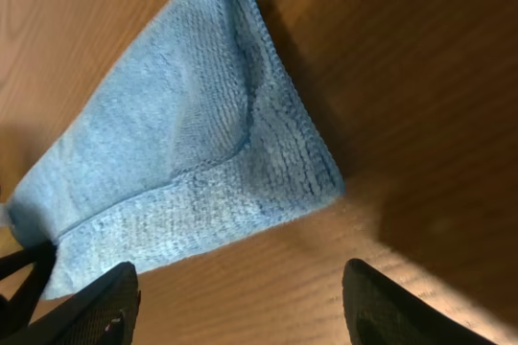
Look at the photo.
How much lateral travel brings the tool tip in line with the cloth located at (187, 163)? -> 2.2 cm to the left
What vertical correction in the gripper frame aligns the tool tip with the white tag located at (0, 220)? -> 10.0 cm down
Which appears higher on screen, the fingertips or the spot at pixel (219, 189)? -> the spot at pixel (219, 189)
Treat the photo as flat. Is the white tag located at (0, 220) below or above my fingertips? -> above
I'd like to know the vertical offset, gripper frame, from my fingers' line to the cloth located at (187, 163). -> 1.6 cm up
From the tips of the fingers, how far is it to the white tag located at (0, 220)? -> 31.3 cm
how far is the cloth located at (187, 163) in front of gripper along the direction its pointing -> 5.8 cm
